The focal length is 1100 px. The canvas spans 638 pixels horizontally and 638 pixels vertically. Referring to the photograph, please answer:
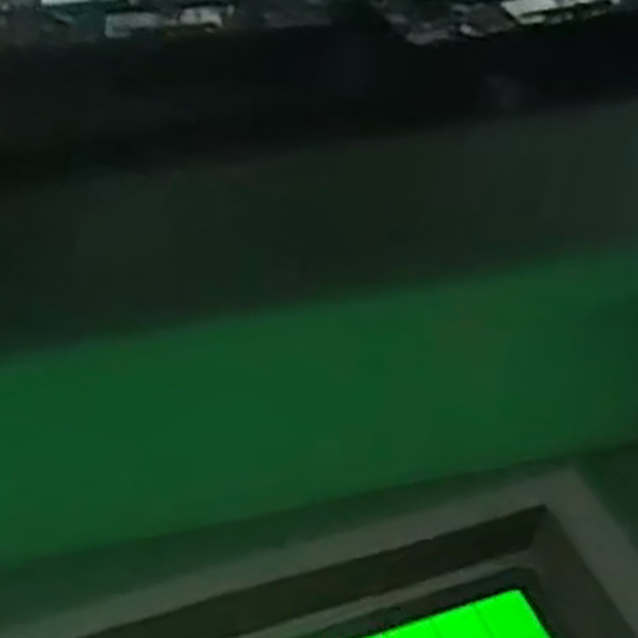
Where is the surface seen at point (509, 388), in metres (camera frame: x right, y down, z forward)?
(0.098, 0.036, 0.569)

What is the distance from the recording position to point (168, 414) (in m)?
0.59

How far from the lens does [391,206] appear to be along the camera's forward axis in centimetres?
78.9

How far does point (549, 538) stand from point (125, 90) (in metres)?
0.51

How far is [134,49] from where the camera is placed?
0.78 metres

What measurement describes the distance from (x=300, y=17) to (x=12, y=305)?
0.953 ft

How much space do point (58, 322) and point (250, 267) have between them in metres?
0.14

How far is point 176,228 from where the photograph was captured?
2.606ft

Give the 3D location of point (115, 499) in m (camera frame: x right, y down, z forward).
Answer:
(-0.108, 0.096, 0.576)

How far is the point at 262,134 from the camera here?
2.593 feet

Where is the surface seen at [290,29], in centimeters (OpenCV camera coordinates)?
(-2.1, -20.3, 78.0)

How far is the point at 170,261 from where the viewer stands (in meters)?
0.80

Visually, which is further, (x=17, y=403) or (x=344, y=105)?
(x=344, y=105)

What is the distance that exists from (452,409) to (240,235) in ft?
0.90

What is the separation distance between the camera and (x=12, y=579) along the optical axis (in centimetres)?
43.8

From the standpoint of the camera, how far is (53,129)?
77.2cm

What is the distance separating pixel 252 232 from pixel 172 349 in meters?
0.22

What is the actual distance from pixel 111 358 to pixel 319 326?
114 mm

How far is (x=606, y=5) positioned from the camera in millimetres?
800

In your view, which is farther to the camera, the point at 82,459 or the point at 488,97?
the point at 488,97

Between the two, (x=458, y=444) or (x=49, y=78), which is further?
(x=49, y=78)
